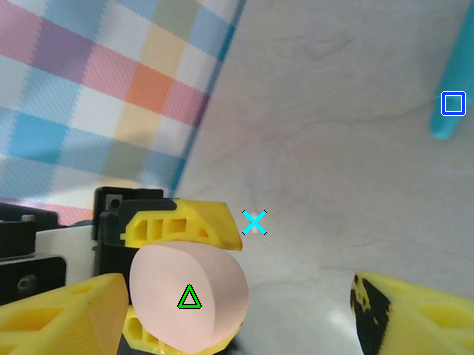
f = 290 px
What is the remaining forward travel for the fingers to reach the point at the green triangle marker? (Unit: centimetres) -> ~1.2 centimeters
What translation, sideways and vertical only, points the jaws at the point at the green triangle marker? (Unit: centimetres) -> Left 1.8 centimeters, then down 1.7 centimeters
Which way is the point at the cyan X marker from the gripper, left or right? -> Right
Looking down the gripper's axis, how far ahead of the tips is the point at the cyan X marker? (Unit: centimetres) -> ~32.3 centimeters
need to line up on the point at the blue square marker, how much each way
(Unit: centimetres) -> Right 20.2 centimeters, then up 1.6 centimeters
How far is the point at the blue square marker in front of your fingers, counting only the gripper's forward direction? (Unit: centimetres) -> ~20.4 centimeters
